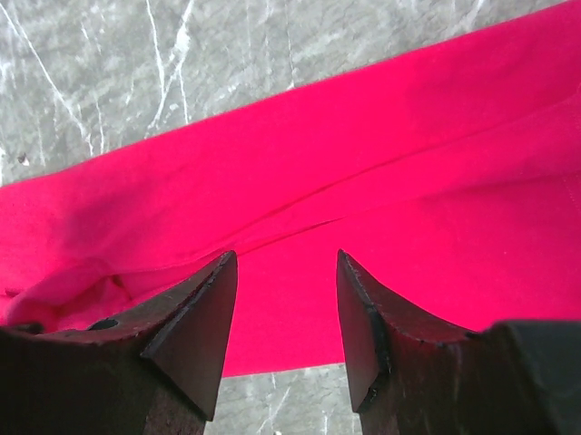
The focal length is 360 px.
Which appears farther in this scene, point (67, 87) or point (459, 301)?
point (67, 87)

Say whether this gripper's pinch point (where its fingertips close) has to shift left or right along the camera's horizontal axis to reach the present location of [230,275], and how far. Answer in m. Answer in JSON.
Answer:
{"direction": "left", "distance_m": 0.020}

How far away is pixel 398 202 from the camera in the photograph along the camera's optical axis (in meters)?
0.254

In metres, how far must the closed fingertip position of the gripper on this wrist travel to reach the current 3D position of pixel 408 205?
0.135

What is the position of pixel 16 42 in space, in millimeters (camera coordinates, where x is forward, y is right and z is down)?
(351, -279, -173)

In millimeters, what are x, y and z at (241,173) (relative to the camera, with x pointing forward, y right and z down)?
(291, -46, -35)

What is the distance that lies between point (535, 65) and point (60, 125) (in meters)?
0.405

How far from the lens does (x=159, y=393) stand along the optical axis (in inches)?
2.71

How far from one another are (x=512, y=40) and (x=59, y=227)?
0.423m

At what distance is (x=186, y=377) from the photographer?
0.084m

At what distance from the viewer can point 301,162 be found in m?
0.273

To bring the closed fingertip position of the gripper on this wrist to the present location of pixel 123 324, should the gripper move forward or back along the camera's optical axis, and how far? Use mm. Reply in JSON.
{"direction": "back", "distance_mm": 75}

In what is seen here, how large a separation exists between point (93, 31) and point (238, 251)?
23.9 cm

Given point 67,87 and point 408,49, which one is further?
point 67,87

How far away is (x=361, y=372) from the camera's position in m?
0.088

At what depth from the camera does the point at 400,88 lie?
9.43 inches

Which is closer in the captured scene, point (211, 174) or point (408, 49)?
point (408, 49)

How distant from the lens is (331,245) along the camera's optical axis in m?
0.277

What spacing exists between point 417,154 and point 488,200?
5.6cm

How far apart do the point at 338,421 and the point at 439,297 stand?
0.486 ft

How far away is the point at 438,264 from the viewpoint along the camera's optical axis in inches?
9.97

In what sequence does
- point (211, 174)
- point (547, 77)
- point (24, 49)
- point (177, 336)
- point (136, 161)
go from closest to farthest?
point (177, 336)
point (547, 77)
point (211, 174)
point (136, 161)
point (24, 49)

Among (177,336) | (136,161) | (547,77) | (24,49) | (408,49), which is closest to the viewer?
(177,336)

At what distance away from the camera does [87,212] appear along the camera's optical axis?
35.1 centimetres

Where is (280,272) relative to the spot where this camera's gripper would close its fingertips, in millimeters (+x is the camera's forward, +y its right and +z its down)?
(148, -10, 28)

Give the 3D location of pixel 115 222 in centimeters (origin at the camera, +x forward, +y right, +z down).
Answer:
(34.1, -17.5, 0.6)

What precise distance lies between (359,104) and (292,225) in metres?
0.104
